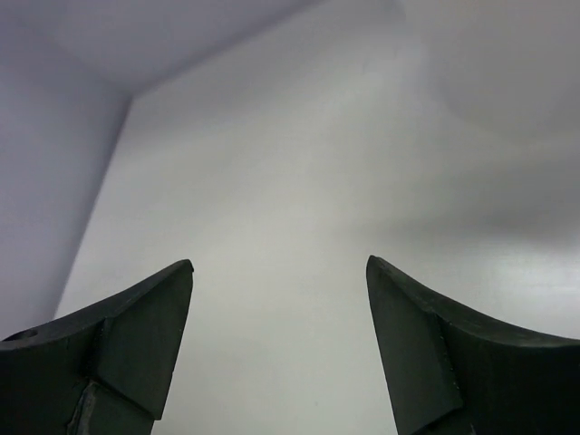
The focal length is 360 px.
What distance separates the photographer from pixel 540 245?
276mm

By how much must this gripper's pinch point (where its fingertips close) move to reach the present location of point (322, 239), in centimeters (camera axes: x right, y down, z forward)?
(3.9, 0.2, 24.7)

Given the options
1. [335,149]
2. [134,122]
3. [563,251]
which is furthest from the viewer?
[134,122]

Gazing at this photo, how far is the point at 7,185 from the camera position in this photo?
0.691m

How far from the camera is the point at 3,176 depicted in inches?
27.04

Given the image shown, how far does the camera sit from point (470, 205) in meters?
0.318

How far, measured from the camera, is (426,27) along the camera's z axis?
419mm

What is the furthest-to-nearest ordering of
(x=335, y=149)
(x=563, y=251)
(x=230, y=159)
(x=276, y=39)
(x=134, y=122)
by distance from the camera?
1. (x=134, y=122)
2. (x=276, y=39)
3. (x=230, y=159)
4. (x=335, y=149)
5. (x=563, y=251)

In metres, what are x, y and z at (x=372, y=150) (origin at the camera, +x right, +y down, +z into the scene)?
(0.089, -0.077, 0.400)

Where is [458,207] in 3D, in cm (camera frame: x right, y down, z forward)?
(15.1, -1.2, 32.3)

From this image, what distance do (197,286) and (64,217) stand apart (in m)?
0.473

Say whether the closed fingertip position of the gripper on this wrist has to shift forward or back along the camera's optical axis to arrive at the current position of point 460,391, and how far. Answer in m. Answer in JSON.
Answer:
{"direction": "back", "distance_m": 0.082}

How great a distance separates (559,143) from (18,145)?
2.888ft

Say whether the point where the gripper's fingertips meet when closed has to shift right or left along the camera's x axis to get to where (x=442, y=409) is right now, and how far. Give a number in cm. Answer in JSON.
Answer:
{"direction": "right", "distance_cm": 3.7}

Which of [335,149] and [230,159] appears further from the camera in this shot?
[230,159]

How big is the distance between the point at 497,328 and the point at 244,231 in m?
0.409

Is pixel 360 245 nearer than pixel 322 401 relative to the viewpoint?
No

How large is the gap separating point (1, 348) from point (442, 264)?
311 millimetres

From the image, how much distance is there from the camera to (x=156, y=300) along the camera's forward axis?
0.359ft

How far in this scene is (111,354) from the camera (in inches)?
3.25

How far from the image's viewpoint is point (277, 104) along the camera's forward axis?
52.7cm

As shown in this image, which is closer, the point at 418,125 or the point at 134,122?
the point at 418,125

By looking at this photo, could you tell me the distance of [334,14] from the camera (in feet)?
1.735

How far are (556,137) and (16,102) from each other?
89.5 cm

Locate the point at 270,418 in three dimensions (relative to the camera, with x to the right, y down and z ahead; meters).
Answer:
(-0.021, 0.197, 0.354)

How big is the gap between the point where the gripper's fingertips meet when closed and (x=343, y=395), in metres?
0.228

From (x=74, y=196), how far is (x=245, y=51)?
494mm
